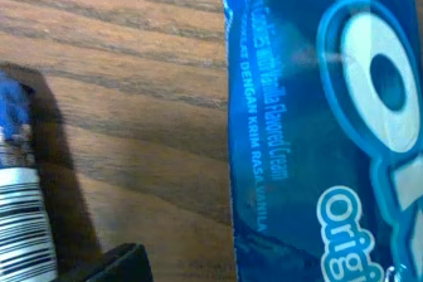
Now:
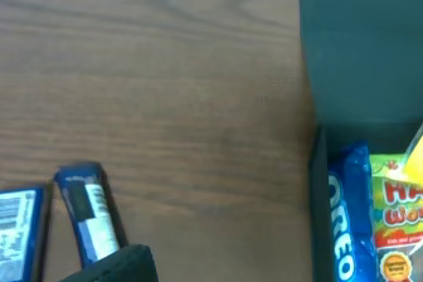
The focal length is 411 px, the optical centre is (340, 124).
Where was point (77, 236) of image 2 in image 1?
out of view
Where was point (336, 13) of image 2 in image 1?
out of view
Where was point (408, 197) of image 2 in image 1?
out of view
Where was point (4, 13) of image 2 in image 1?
out of view
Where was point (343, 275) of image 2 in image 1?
out of view
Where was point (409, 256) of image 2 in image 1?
out of view
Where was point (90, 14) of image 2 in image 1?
out of view
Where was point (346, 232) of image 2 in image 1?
out of view
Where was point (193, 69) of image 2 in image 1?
out of view
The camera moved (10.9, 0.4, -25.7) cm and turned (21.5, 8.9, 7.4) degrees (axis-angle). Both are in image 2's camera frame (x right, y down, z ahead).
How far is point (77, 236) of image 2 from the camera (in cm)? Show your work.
Match in image 1: out of view, so can't triangulate
Depth ≈ 30.1 cm
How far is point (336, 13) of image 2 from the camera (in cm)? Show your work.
Match in image 1: out of view, so can't triangulate
Depth ≈ 49.4 cm
